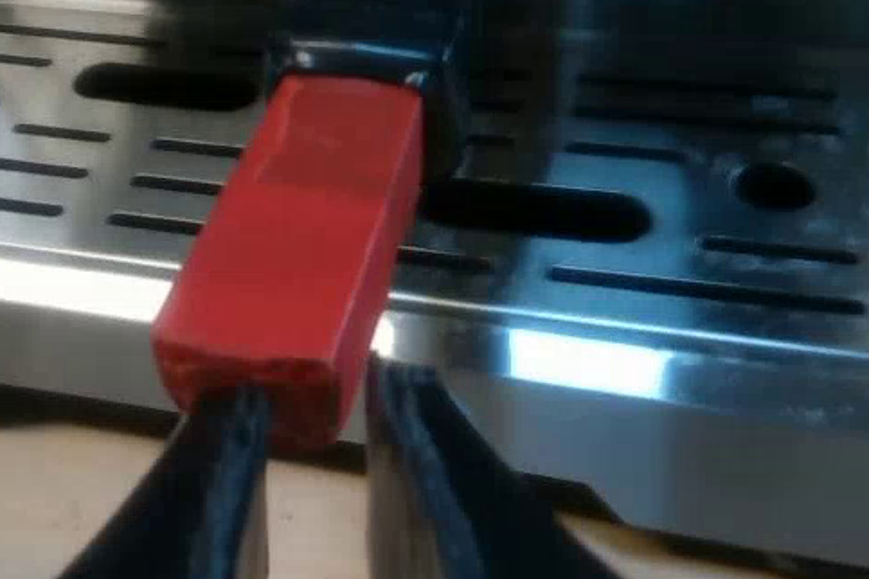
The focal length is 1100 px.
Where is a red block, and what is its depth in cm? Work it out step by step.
Pixel: (303, 234)
Edge pixels: (208, 223), (389, 281)
Apparent size = √((389 − 208)² + (281 − 223)²) = 190 px
Physical size ≈ 2.4 cm
Depth = focal length × physical size ÷ apparent size = 1100 × 2.4 ÷ 190 = 13.9 cm
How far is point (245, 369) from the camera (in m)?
0.118
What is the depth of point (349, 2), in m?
0.172
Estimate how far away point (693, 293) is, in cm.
24.5
